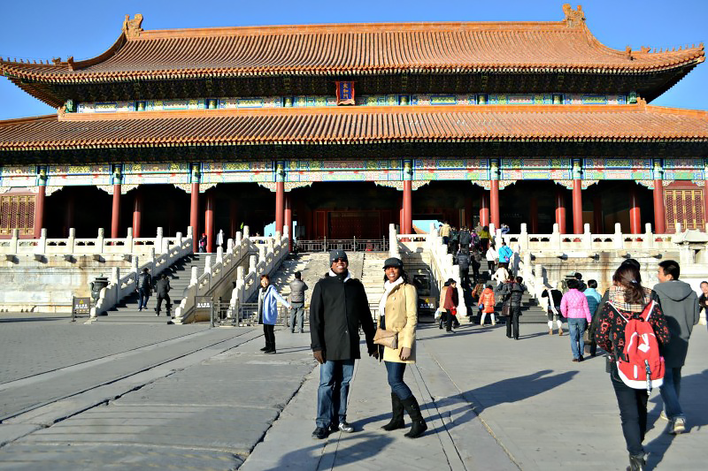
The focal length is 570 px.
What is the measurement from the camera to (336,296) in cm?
455

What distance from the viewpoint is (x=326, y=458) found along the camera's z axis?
371 cm

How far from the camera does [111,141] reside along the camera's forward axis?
73.8 feet

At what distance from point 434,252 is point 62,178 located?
54.9 ft

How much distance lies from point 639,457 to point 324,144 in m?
19.6

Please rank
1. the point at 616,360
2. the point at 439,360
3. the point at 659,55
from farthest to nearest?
the point at 659,55 → the point at 439,360 → the point at 616,360

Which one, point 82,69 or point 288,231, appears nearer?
point 288,231

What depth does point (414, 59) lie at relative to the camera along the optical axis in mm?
26891

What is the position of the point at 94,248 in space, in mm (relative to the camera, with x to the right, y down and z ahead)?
(-9110, 466, 19844)

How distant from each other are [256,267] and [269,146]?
7706 millimetres

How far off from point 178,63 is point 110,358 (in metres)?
22.7

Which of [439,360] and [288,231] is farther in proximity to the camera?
[288,231]

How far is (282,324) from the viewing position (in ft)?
47.5

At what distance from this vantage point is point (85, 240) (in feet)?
64.7

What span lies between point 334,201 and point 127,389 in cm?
2181

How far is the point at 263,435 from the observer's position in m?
4.21

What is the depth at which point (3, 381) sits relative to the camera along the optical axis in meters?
6.36

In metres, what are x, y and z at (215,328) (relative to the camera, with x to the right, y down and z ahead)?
(-3.30, 2.21, 13.46)

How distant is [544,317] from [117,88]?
21.7m

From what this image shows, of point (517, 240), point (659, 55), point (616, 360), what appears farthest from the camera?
point (659, 55)

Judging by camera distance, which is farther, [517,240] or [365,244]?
[365,244]

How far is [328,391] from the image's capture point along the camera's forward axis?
437 cm

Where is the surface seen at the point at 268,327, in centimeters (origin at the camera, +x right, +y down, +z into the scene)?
(-135, 145, 894)
